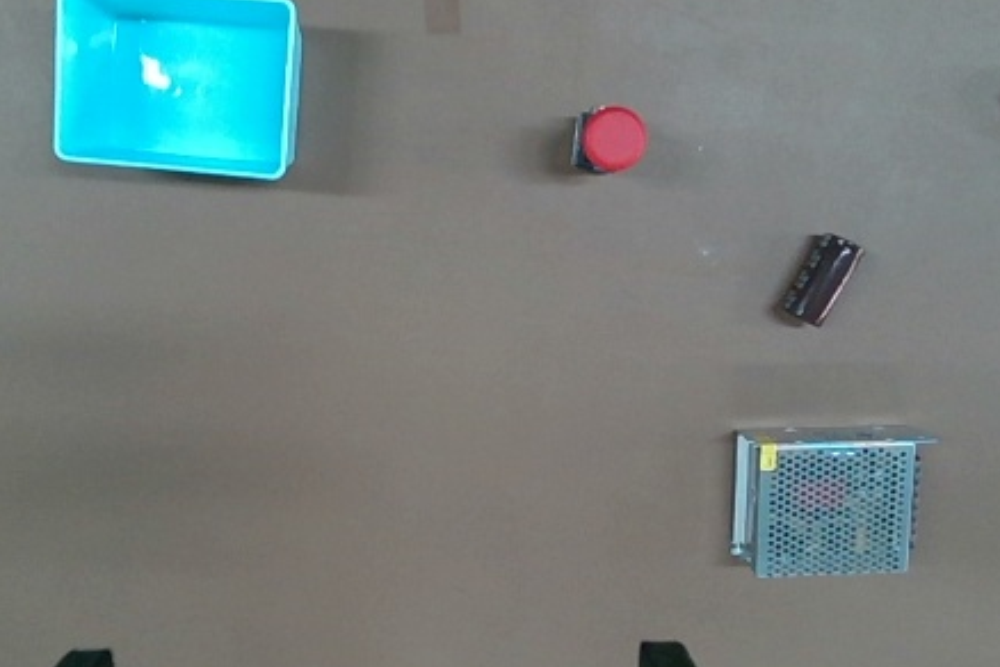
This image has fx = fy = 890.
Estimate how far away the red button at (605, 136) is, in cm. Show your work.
Physical span ≈ 3.9 cm
Opposite edges: (582, 131), (644, 146)
Apparent span = √((644 − 582)² + (146 − 131)²) = 64 px
Depth = focal length × physical span ÷ apparent span = 890 × 3.9 ÷ 64 = 54.2 cm
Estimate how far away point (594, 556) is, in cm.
66.2
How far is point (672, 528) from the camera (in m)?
0.66
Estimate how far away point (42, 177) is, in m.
0.61
